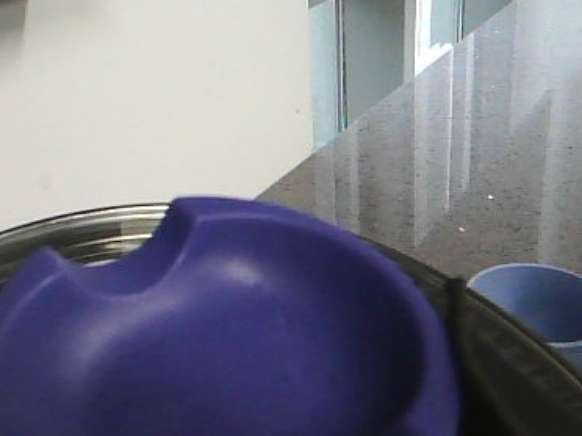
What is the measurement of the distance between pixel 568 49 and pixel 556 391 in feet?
4.13

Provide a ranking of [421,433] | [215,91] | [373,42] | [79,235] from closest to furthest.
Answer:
[421,433] → [79,235] → [215,91] → [373,42]

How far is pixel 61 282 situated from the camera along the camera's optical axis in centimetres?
9.1

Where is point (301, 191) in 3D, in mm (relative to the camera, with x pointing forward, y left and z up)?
(839, -11, 29)

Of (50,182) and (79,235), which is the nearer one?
(79,235)

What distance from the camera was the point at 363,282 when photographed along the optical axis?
0.10m

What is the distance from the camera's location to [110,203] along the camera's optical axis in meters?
0.63

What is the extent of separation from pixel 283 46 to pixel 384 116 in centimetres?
24.1

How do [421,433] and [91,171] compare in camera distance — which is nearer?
[421,433]

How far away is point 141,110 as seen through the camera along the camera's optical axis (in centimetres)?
63.8

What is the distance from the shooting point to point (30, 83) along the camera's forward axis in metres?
0.53

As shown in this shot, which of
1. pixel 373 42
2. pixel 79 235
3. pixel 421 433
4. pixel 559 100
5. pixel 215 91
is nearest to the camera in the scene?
pixel 421 433

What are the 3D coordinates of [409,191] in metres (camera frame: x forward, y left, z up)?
(0.834, -0.124, 0.029)

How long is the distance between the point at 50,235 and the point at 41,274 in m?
0.11

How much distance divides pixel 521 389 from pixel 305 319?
0.03m

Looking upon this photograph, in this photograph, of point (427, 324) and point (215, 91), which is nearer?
point (427, 324)

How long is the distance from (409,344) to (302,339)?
0.01m

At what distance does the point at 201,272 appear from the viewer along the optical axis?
0.10m

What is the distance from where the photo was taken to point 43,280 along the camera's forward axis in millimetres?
90

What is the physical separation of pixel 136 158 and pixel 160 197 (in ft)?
0.18

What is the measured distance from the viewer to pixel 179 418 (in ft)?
0.28

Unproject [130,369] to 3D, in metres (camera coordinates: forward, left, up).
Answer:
(0.089, 0.018, -0.017)

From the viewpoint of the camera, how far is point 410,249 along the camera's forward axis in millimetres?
736
